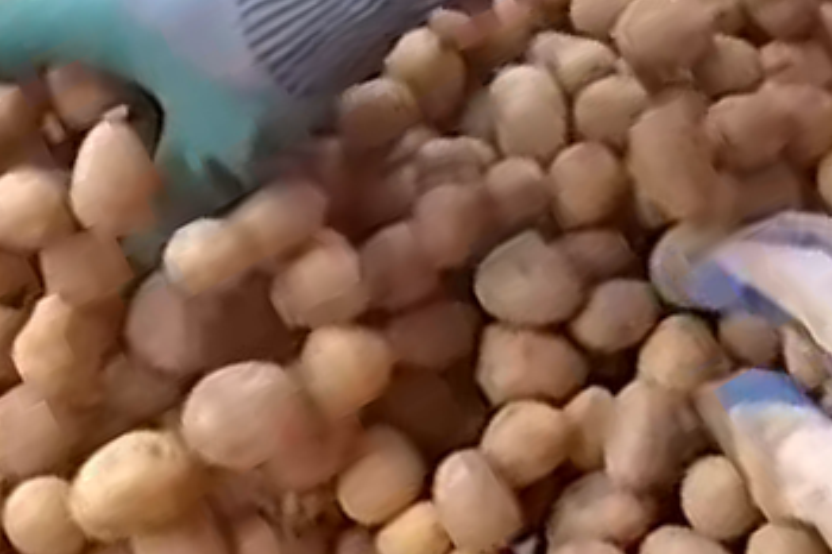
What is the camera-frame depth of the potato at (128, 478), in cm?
52.1
